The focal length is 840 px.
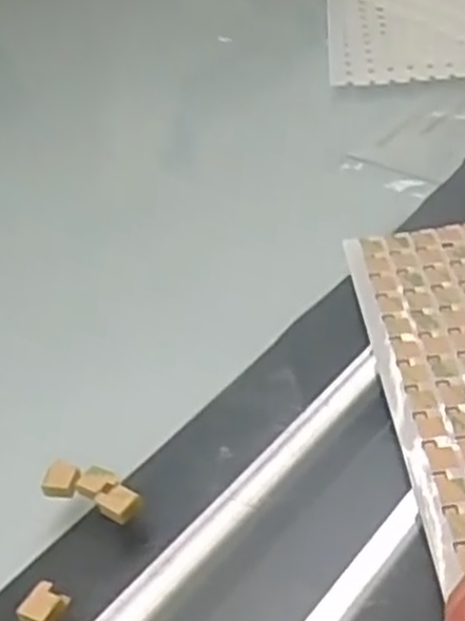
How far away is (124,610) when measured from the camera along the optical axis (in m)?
0.999

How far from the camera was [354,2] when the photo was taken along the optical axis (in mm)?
604

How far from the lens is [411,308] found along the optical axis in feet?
1.133

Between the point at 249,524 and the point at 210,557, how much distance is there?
6.3cm

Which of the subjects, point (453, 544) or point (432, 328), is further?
point (432, 328)

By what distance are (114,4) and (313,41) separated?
19.8 centimetres

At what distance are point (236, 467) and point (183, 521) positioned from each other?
3.67 inches

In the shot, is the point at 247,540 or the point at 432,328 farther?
the point at 247,540

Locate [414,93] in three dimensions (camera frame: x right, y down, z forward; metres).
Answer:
(0.107, -0.126, 0.498)

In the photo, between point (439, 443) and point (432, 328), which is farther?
point (432, 328)

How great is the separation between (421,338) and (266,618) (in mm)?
797

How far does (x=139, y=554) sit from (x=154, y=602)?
0.203 ft

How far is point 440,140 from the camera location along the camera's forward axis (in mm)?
468

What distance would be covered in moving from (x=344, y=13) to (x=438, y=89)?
0.420ft

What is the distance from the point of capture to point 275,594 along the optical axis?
1.036 metres

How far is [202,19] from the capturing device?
2.844 ft

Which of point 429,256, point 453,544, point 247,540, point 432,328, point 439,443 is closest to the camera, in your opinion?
point 453,544

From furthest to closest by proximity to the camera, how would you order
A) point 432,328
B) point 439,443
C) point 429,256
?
point 429,256 > point 432,328 > point 439,443

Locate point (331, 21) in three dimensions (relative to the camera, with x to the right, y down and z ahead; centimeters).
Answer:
(6.8, -19.4, 58.9)

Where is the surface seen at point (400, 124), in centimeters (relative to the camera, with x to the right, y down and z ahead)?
(9.5, -10.4, 48.1)

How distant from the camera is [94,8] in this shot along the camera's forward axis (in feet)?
2.911

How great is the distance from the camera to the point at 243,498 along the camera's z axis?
1.029 metres

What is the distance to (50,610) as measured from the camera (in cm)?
25.1
